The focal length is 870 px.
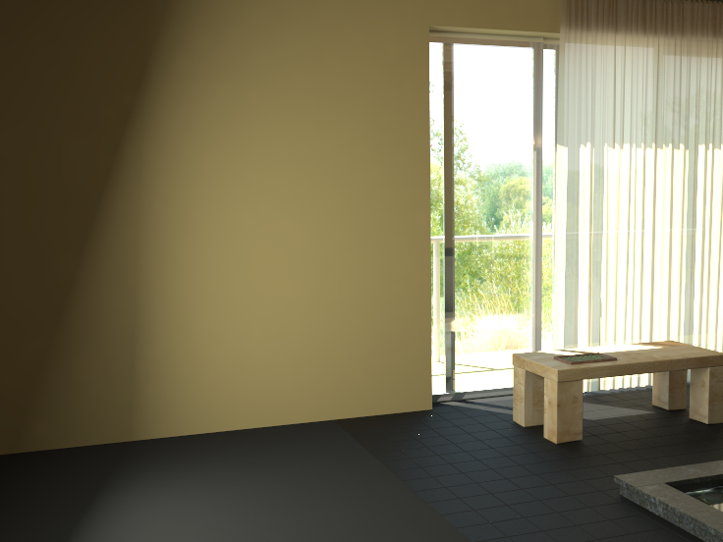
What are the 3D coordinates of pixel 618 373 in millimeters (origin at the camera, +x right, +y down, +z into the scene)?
(1387, 554, 4628)

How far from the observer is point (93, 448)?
471cm

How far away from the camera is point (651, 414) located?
16.7ft

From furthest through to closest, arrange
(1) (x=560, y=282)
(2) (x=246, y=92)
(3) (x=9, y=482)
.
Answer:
(1) (x=560, y=282) > (2) (x=246, y=92) > (3) (x=9, y=482)

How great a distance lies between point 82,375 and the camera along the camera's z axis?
4717mm

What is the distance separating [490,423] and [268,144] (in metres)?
2.03

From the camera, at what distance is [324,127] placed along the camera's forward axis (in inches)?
197

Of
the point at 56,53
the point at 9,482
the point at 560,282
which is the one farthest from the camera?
the point at 560,282

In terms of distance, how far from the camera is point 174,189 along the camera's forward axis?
188 inches

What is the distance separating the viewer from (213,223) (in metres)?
4.86

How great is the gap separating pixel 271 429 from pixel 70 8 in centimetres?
248

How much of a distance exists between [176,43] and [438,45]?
1596 millimetres

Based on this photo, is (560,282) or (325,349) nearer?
(325,349)

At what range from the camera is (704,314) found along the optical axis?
232 inches

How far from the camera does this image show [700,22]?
5.66 m

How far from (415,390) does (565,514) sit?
184cm

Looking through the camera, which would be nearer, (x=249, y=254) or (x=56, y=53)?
(x=56, y=53)

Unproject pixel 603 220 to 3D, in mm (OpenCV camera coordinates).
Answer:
(1570, -328, 5579)

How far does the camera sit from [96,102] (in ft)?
15.2

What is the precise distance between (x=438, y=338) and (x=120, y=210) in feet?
6.83

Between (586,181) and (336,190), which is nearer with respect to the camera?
(336,190)

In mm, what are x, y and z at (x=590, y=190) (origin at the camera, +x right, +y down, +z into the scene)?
(1469, -513, 5519)

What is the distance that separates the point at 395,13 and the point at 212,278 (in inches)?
73.0
